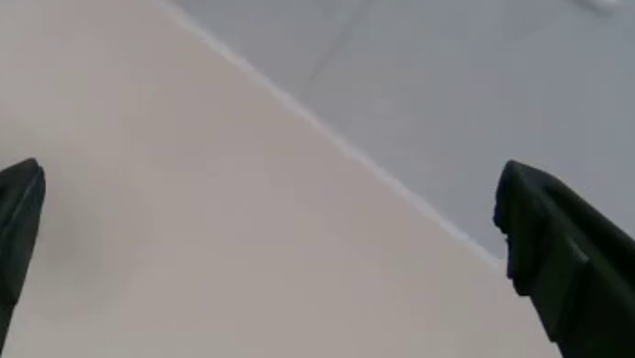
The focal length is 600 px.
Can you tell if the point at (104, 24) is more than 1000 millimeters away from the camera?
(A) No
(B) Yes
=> A
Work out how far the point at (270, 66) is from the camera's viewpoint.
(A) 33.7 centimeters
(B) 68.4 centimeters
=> B
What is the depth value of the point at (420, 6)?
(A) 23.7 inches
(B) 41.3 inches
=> A
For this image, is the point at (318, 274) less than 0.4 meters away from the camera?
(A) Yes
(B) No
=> B
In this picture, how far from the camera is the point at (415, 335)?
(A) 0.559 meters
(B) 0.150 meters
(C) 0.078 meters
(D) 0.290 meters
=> A
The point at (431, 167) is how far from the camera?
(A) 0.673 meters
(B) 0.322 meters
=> A
